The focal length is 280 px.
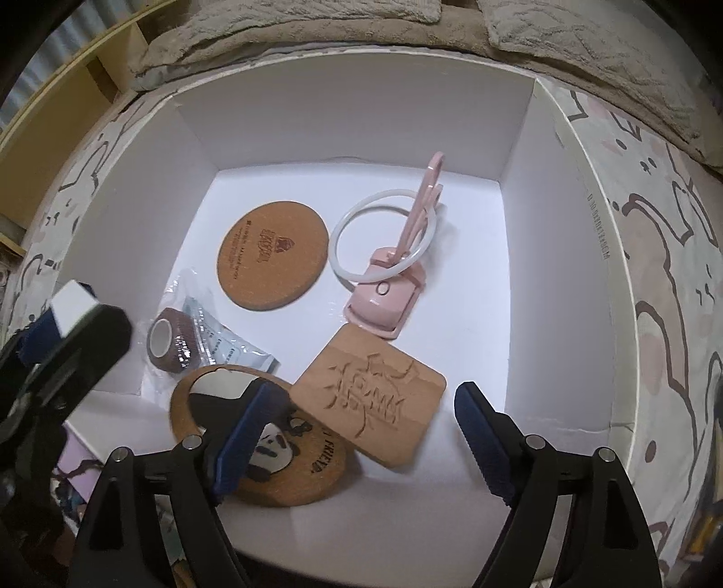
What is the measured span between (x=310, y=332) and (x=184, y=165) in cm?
21.0

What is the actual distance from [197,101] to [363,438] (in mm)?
289

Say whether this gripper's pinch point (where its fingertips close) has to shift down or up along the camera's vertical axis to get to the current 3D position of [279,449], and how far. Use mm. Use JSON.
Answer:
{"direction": "down", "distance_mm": 27}

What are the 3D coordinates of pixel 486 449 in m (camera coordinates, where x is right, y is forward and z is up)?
(0.042, 0.080, -0.047)

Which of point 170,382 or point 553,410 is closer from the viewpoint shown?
point 553,410

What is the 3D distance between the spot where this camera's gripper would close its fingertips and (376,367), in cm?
2.9

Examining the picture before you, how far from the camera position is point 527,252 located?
0.529 ft

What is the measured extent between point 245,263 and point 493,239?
19.6 cm

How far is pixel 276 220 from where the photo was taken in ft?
0.695

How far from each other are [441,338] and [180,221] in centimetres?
25.8

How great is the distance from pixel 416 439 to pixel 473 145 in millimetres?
216

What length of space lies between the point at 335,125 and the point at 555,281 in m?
0.197

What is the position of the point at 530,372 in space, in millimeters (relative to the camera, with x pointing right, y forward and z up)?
(96, 139, -35)

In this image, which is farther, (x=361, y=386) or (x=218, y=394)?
(x=361, y=386)

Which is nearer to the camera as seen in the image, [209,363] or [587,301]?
[587,301]

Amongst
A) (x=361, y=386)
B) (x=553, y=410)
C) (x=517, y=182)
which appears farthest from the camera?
(x=517, y=182)

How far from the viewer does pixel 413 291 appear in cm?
17.6

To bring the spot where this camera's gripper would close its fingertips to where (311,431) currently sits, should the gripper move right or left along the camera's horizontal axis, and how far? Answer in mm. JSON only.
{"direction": "left", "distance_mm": 29}

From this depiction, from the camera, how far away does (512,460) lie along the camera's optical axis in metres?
0.065

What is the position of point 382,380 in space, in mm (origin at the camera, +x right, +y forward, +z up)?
(10, 154, -39)

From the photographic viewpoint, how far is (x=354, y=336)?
0.167 m

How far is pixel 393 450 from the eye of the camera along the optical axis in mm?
133

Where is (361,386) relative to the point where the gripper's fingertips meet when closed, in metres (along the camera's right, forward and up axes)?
(-0.003, 0.022, -0.006)

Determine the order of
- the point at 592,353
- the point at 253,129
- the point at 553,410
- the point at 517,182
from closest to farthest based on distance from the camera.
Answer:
the point at 592,353, the point at 553,410, the point at 517,182, the point at 253,129

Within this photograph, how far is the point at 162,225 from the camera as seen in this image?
0.652ft

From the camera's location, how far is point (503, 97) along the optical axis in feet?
0.434

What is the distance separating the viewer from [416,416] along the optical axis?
0.474 ft
